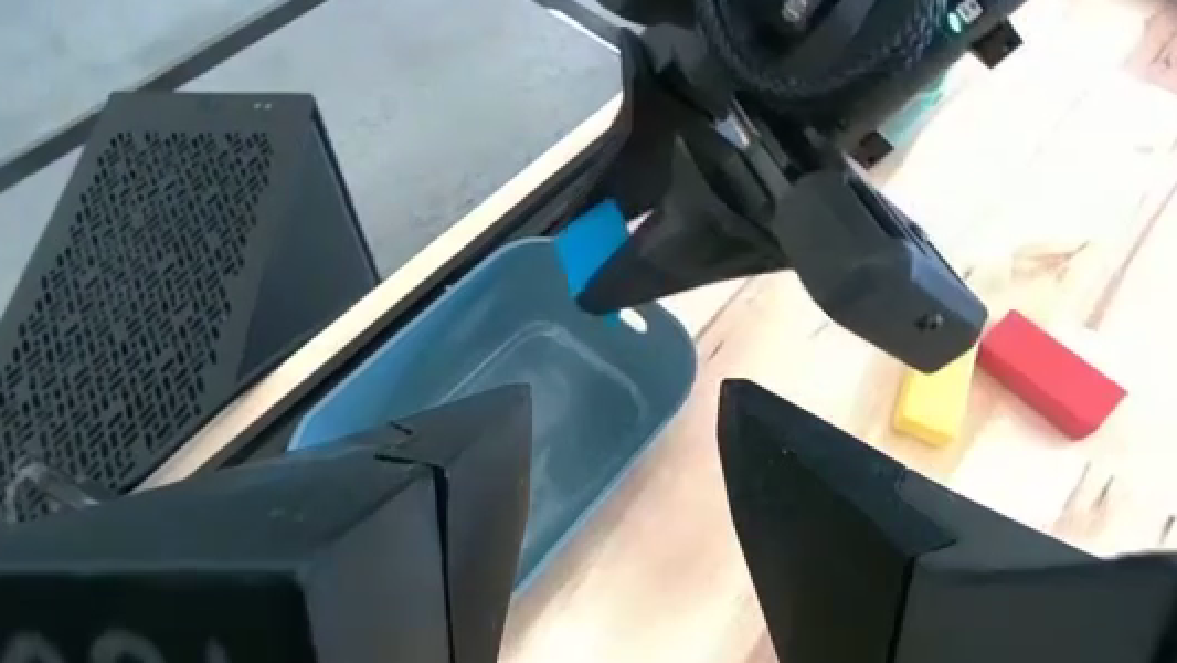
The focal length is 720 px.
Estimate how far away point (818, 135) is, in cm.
18.5
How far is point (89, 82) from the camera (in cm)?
167.3
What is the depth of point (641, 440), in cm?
32.4
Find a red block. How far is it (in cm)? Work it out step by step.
Pixel: (1032, 363)
Edge pixels: (1027, 402), (1068, 348)
Apparent size = sqrt((1068 - 1027)**2 + (402 - 348)**2) = 68 px
True size ~ 3.4 cm
Depth = focal length * true size / apparent size = 720 * 3.4 / 68 = 36.0 cm
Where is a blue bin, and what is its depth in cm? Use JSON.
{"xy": [502, 330], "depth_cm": 34.6}
